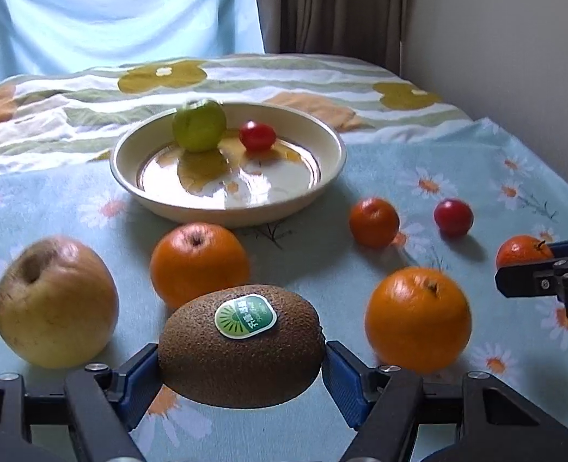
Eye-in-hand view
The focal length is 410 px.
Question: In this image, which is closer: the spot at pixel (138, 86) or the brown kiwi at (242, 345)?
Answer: brown kiwi at (242, 345)

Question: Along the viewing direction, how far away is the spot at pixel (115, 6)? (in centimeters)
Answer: 132.0

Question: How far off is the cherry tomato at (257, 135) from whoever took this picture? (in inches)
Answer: 14.7

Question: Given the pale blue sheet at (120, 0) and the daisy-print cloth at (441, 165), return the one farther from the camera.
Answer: pale blue sheet

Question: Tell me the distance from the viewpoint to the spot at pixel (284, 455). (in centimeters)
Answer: 17.2

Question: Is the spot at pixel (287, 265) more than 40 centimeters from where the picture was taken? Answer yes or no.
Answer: no

